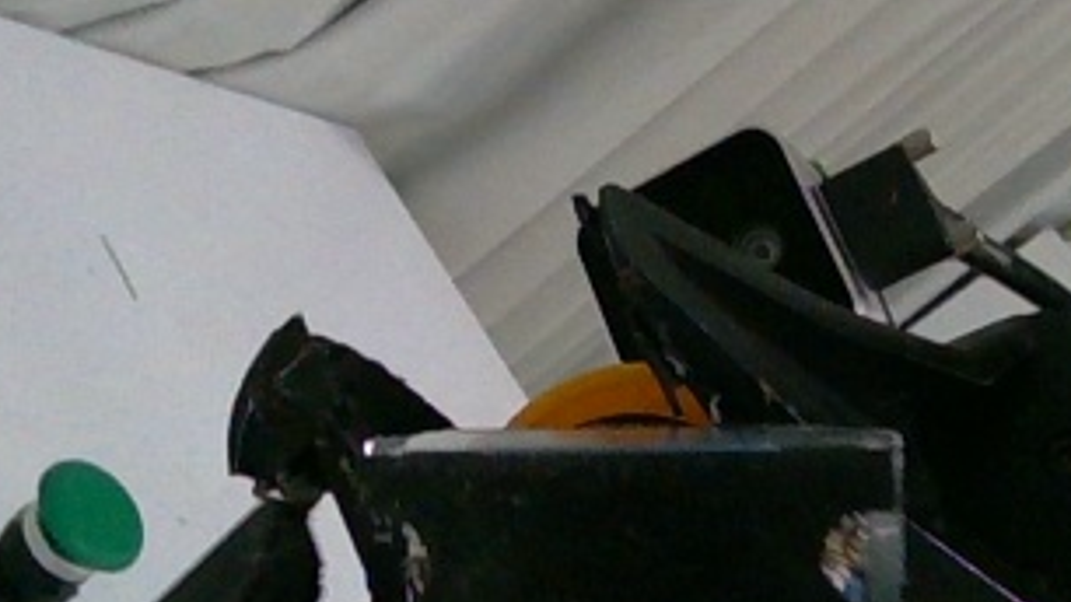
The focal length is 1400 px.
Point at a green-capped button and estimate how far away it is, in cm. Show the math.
Location: (85, 509)
Edge pixels: (44, 473), (131, 559)
Apparent size = sqrt((131 - 44)^2 + (559 - 473)^2) = 122 px
Physical size ≈ 3.7 cm
Depth = focal length * physical size / apparent size = 1400 * 3.7 / 122 = 42.5 cm
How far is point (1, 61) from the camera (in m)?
0.694
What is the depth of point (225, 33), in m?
0.810
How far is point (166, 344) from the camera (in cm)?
65.4
